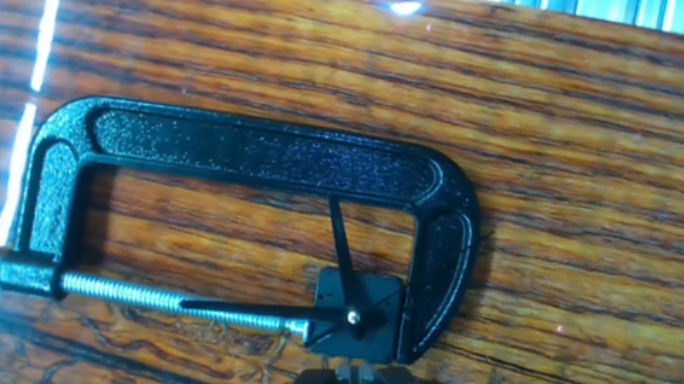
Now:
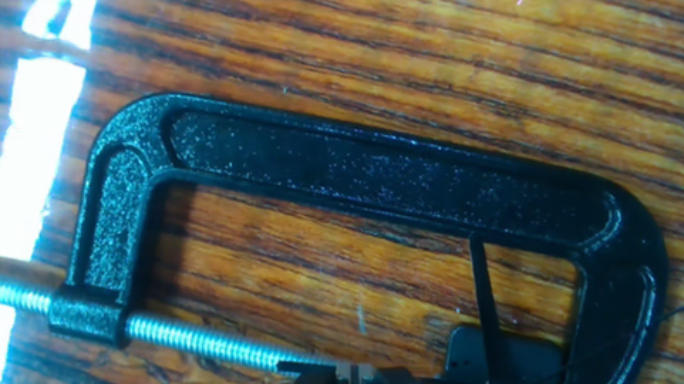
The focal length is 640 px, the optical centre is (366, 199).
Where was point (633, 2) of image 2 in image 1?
[444, 13]
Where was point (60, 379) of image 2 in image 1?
[11, 333]
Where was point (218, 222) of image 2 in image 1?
[135, 198]
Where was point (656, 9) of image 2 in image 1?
[462, 18]
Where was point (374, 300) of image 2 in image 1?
[262, 255]
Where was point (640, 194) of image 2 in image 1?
[458, 159]
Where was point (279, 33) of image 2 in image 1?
[178, 47]
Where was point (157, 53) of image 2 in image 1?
[83, 67]
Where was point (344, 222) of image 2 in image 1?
[236, 194]
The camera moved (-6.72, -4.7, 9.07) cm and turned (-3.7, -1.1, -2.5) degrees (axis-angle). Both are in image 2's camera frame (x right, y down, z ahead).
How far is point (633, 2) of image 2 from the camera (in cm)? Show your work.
Match in image 1: (444, 13)
Lens distortion: small
Corrected for the turn = (444, 13) rotated by (3.7, 1.1, 2.5) degrees = (467, -29)
Parallax in x = 467 - 633 = -166 px
Pixels from centre = 467 - 366 = 101 px
Depth = (focal length * move right - pixels from centre * move ahead) / parallax = (640 * (-6.72) - 101 * 9.07) / (-166) = (-4300.8 - 916.07) / (-166) = -5216.87 / (-166) = 31.4 cm
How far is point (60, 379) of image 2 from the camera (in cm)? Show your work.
Match in image 1: (11, 333)
Lens distortion: small
Corrected for the turn = (11, 333) rotated by (3.7, 1.1, 2.5) degrees = (26, 274)
Parallax in y = 274 - 379 = -105 px
Pixels from centre = 274 - 199 = 75 px
Depth = (focal length * move down - pixels from centre * move ahead) / parallax = (640 * (-4.7) - 75 * 9.07) / (-105) = (-3008 - 680.25) / (-105) = -3688.25 / (-105) = 35.1 cm
